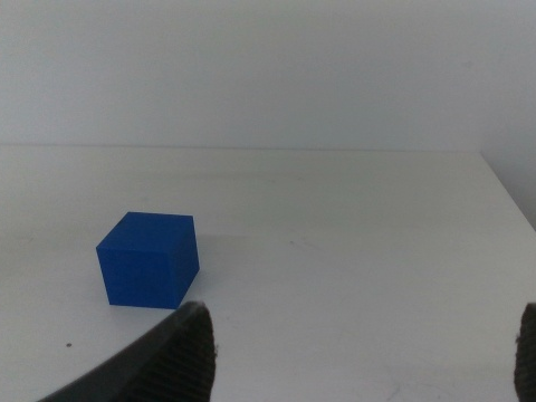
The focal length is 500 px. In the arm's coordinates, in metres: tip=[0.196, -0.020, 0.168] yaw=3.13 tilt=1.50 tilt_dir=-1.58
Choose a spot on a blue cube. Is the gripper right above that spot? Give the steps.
Blue cube: at (149, 259)
Where the gripper would land: below the picture
Gap right in the picture ≈ -0.138 m
Gap up in the picture ≈ 0.206 m
Picture right, in the arm's axes = (cos(yaw), sin(yaw)) = (cos(3.13), sin(3.13)) = (-1.000, 0.012)
Picture up, in the arm's axes = (-sin(yaw), cos(yaw)) = (-0.012, -1.000)
Move = gap right × picture right + gap up × picture up = -0.138 × (-1.000, 0.012) + 0.206 × (-0.012, -1.000) = (0.136, -0.208) m
Target = tip + move = (0.196, -0.020) + (0.136, -0.208) = (0.332, -0.228) m
Distance to move = √(0.136² + (-0.208)²) = 0.249 m
Lined up (within 0.02 m)? 0.249 ≥ 0.02, so no
